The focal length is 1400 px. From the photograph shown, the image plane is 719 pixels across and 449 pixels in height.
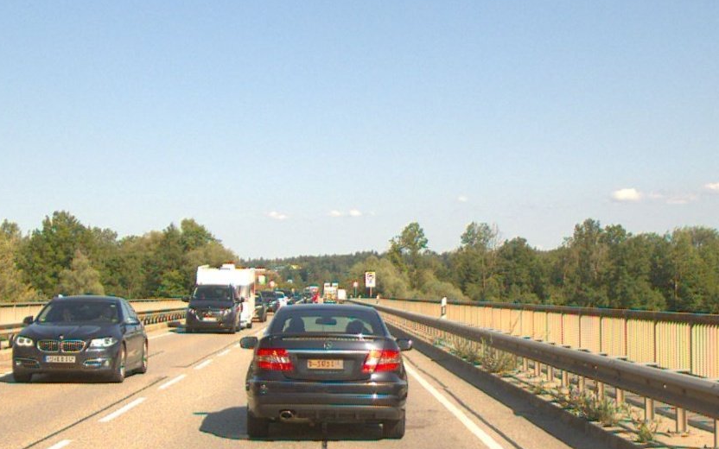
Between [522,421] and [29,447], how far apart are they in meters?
6.22

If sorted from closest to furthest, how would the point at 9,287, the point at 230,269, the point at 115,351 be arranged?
the point at 115,351 < the point at 9,287 < the point at 230,269

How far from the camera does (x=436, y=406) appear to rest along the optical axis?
65.8ft

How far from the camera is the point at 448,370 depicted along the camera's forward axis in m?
29.3

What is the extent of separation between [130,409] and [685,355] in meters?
7.64

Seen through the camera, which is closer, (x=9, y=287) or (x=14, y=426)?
(x=14, y=426)

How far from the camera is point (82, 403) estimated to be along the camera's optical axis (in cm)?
2065

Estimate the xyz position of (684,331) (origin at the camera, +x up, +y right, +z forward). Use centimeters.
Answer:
(-129, 414, 1778)

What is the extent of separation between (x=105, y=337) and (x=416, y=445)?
10.4 metres

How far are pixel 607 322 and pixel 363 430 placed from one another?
9.98 metres

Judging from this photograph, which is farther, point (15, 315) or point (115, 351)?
point (15, 315)

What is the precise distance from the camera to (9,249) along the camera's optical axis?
45.4 meters

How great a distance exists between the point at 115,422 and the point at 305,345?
4731 millimetres

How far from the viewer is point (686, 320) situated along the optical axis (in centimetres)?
1741

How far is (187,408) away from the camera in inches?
772

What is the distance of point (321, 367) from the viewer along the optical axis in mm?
13777

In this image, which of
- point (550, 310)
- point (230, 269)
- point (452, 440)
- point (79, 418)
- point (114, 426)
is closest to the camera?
point (452, 440)

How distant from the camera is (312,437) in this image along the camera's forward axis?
1427 cm

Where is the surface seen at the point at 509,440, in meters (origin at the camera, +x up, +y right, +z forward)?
(-2.26, 1.64, 15.20)

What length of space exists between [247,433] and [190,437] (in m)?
0.82

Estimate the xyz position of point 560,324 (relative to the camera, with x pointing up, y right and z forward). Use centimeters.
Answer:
(-187, 396, 2742)

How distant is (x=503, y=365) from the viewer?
81.6 ft

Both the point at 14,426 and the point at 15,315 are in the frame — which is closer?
the point at 14,426
